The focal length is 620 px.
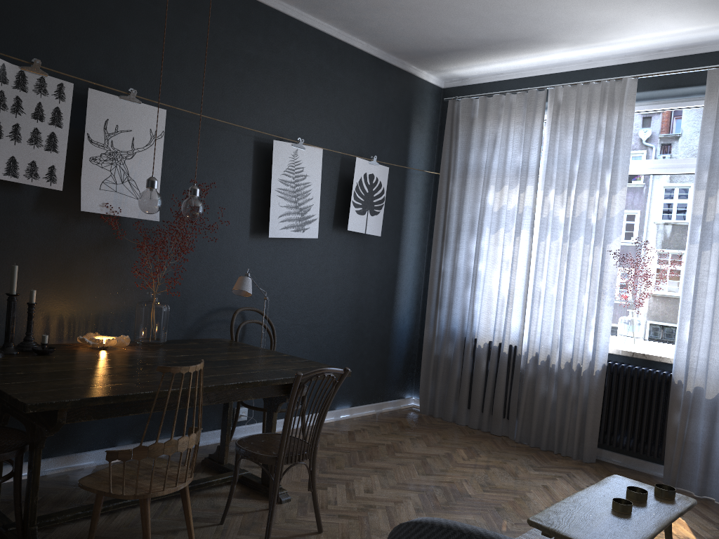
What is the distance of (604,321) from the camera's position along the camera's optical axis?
14.6ft

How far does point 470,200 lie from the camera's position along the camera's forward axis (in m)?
5.26

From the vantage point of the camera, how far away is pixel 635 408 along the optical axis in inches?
172

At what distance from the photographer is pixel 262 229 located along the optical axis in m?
4.32

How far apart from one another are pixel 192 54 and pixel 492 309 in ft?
9.77

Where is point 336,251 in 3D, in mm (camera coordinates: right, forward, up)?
(-179, 4883, 218)

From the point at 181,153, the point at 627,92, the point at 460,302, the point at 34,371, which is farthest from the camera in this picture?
the point at 460,302

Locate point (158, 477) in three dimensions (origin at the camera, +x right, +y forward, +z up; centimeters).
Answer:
(-79, 246, -78)

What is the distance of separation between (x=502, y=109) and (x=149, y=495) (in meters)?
4.09

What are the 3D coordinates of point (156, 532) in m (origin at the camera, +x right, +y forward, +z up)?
(-0.91, 2.80, -1.14)

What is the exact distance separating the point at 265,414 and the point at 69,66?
7.92ft

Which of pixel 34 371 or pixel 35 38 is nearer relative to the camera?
pixel 34 371

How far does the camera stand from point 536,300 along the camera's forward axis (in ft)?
15.7

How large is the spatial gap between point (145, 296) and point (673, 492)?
114 inches

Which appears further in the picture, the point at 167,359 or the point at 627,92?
the point at 627,92

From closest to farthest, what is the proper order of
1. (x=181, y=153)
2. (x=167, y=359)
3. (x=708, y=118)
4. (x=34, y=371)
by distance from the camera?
(x=34, y=371) → (x=167, y=359) → (x=181, y=153) → (x=708, y=118)

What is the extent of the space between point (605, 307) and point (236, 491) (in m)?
2.83

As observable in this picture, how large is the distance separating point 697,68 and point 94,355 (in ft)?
13.4

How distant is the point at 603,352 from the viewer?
4.48 meters

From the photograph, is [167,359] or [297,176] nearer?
[167,359]

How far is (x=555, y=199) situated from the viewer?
186 inches

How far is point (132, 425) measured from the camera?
3.72m

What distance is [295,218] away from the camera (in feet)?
14.5
